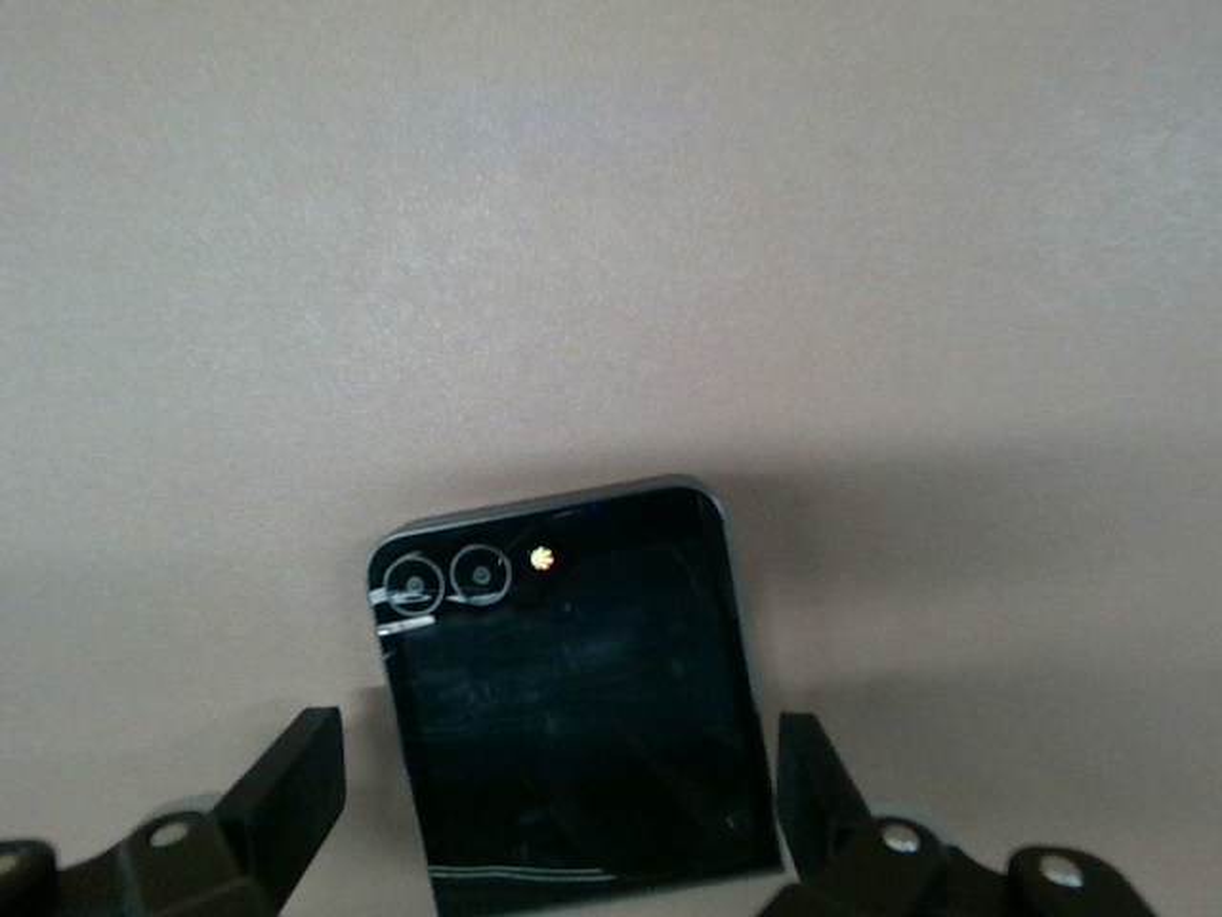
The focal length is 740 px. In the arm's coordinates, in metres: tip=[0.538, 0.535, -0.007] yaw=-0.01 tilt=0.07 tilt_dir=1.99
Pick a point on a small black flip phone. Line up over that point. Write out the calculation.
Small black flip phone: pixel (569, 696)
Going straight down, the gripper lands at: (567, 730)
Offset right in the picture ~ 0.003 m
Offset up in the picture ~ 0.016 m
Picture right, in the arm's axes = (cos(yaw), sin(yaw)) = (cos(-0.01), sin(-0.01)) = (1.000, -0.010)
Picture up, in the arm's axes = (-sin(yaw), cos(yaw)) = (0.010, 1.000)
Move = offset right * picture right + offset up * picture up = 0.003 * (1.000, -0.010) + 0.016 * (0.010, 1.000) = (0.003, 0.016) m
New position = tip + move = (0.538, 0.535) + (0.003, 0.016) = (0.541, 0.551) m
Length of the move = sqrt(0.003**2 + 0.016**2) = 0.016 m
Lined up before the move (within 0.02 m)? 0.016 < 0.02, so yes
